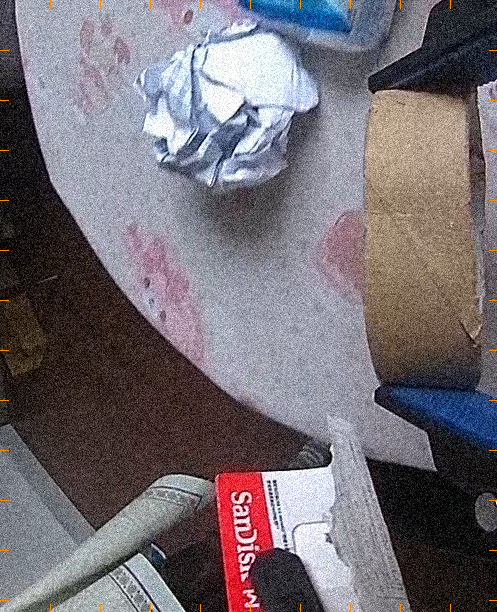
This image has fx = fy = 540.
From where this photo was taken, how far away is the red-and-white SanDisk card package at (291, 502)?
About 7.1 inches.

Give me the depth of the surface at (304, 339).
Roughly 8.3 inches from the viewpoint.

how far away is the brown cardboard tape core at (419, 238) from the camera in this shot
The brown cardboard tape core at (419, 238) sits about 3.7 inches away.

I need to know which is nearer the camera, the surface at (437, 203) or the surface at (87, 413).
Looks like the surface at (437, 203).

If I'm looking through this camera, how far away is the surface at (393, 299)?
Roughly 3.9 inches.

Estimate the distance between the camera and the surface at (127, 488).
About 62.0 inches from the camera.

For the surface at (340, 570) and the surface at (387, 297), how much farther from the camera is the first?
Roughly 2.4 inches farther from the camera.

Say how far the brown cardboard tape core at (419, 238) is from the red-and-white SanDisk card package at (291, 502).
About 4.7 inches, straight-line.

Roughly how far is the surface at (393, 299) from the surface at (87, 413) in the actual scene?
Roughly 64.1 inches.

